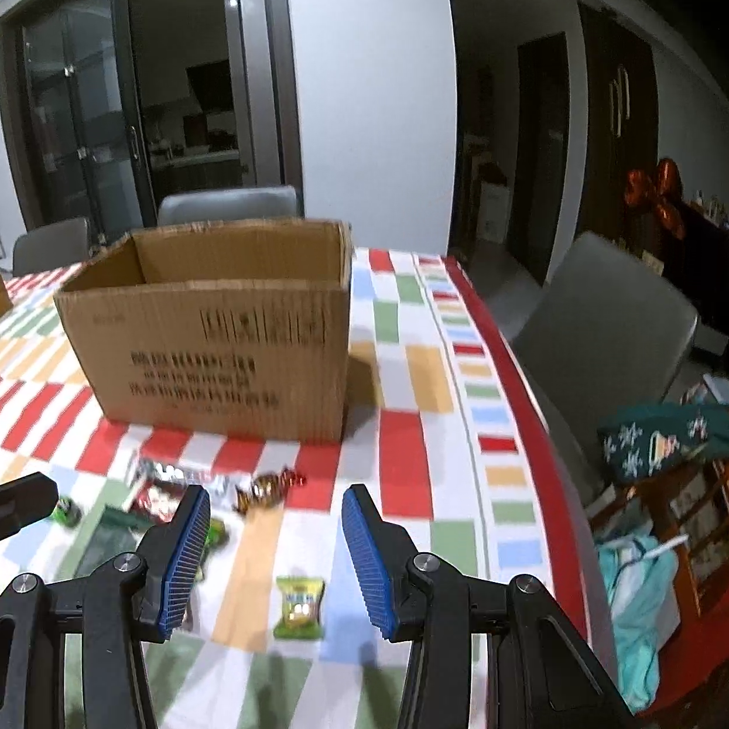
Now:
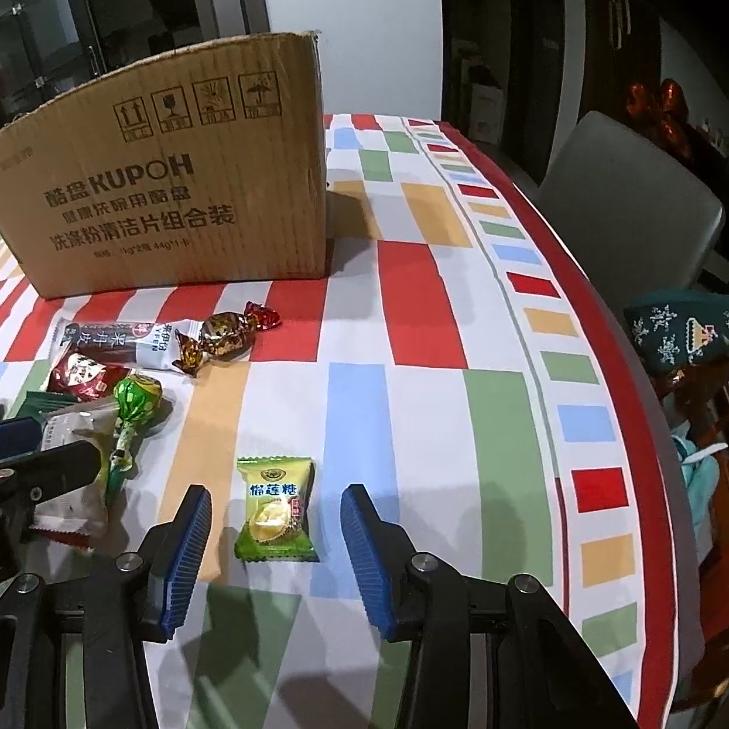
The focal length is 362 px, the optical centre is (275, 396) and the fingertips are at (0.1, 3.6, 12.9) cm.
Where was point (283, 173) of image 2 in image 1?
[319, 380]
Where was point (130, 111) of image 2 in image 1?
[213, 318]
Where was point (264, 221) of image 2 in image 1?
[301, 408]
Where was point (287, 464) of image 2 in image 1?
[308, 582]
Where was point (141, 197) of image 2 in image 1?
[211, 377]
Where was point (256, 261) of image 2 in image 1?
[290, 431]
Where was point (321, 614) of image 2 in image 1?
[327, 675]
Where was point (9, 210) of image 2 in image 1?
[95, 354]
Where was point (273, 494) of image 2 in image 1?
[300, 600]
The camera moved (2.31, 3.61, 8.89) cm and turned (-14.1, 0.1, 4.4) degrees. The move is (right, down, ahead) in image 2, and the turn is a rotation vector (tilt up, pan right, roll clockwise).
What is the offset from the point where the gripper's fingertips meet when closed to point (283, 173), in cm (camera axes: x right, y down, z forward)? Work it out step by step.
Match in image 1: (319, 380)
Lens distortion: too large to triangulate
Estimated depth ≈ 15.5 cm
Right of the camera ≈ 0.4 cm
Down from the camera ≈ -11.1 cm
Offset = (right, down, depth) − fingertips = (0.4, -11.1, 15.5) − (0.1, 3.6, 12.9) = (0.3, -14.7, 2.6) cm
Between the fingers? no
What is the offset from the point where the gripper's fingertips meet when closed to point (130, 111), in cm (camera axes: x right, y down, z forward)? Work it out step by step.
Match in image 1: (213, 318)
Lens distortion: too large to triangulate
Estimated depth ≈ 12.4 cm
Right of the camera ≈ -7.1 cm
Down from the camera ≈ -13.9 cm
Offset = (right, down, depth) − fingertips = (-7.1, -13.9, 12.4) − (0.1, 3.6, 12.9) = (-7.2, -17.5, -0.5) cm
Between the fingers? no
